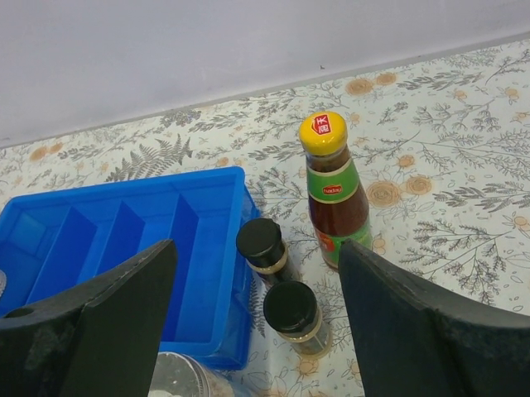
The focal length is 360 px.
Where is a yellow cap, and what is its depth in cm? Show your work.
Position in the image: (323, 127)
Edge pixels: (299, 133), (346, 133)
Apparent size = 346 − 299 = 47 px
Physical size ≈ 3.2 cm
Depth = focal length × physical size ÷ apparent size = 360 × 3.2 ÷ 47 = 24.5 cm
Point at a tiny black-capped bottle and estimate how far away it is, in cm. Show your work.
Position in the image: (262, 248)
Edge pixels: (247, 261), (286, 245)
Apparent size = √((286 − 247)² + (261 − 245)²) = 42 px
Physical size ≈ 3.6 cm
Depth = focal length × physical size ÷ apparent size = 360 × 3.6 ÷ 42 = 30.9 cm
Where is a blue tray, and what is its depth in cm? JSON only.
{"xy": [67, 233], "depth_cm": 46.8}
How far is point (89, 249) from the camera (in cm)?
49.8
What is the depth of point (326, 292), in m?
0.38
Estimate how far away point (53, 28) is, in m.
0.56
